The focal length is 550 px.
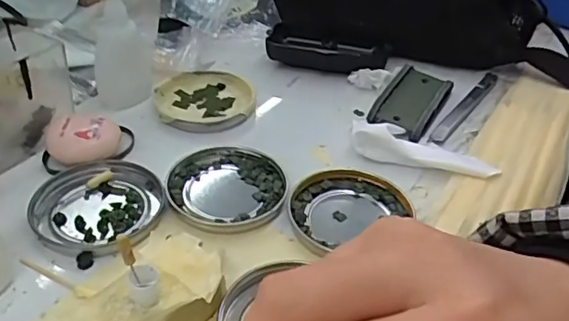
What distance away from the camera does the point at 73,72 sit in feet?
1.525

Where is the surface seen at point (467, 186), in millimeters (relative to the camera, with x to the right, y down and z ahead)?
(124, 18, 374)

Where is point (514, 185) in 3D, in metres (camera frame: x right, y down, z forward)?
(0.158, 0.017, 0.378)

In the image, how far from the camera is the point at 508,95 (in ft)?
1.587

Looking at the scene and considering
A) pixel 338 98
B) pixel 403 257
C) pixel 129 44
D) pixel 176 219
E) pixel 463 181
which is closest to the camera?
pixel 403 257

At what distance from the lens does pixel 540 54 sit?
1.679ft

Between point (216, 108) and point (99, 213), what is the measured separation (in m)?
0.144

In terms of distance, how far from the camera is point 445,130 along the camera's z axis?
0.431m

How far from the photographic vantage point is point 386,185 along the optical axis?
0.371m

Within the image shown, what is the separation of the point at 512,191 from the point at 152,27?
1.318 feet

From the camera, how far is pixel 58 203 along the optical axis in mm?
349

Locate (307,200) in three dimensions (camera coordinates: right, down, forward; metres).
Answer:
(0.015, 0.027, 0.364)

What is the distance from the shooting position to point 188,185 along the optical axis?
1.221ft

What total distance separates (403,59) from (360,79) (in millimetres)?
79

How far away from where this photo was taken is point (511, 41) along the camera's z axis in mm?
529

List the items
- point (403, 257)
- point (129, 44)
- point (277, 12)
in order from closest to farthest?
point (403, 257), point (129, 44), point (277, 12)

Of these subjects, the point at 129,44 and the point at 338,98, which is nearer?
the point at 129,44

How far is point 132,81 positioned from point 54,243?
0.526 ft

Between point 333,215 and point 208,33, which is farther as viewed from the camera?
point 208,33

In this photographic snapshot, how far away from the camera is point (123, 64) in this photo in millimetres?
429

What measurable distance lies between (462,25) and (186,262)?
0.370m

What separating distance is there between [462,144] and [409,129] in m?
0.045

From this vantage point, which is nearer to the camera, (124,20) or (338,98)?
(124,20)
